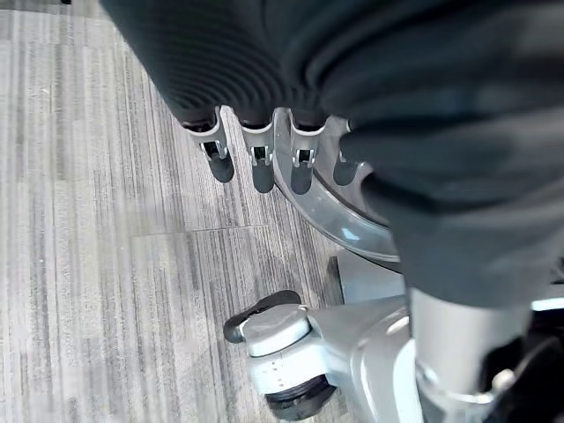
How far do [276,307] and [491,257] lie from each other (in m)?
0.306

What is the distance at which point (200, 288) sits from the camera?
57.5cm

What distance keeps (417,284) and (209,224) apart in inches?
22.31

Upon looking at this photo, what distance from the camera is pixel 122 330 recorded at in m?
0.515

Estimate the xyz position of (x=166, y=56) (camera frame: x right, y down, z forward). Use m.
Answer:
(-0.027, -0.037, 0.061)

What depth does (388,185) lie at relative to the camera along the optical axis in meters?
0.074

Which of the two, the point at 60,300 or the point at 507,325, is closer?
the point at 507,325

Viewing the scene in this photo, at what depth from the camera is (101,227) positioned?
541 mm

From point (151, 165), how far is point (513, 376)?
0.650m

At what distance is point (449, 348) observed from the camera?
0.373ft

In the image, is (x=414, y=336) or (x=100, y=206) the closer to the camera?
(x=414, y=336)

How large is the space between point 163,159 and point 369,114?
63.0 centimetres

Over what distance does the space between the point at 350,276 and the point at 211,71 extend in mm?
608

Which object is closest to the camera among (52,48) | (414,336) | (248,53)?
(248,53)

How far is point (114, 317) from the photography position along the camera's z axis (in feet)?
1.692

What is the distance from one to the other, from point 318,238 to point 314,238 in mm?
12

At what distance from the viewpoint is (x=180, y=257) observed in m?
0.575

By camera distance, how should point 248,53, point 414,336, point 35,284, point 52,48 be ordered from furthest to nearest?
point 52,48, point 35,284, point 414,336, point 248,53

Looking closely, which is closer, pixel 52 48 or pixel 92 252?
pixel 92 252

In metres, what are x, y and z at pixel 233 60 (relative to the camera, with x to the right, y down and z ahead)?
(-0.012, -0.037, 0.062)

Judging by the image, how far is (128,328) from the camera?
0.519m

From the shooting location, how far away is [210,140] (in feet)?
0.464

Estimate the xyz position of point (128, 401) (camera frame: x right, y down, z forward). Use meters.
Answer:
(-0.285, 0.312, 0.495)
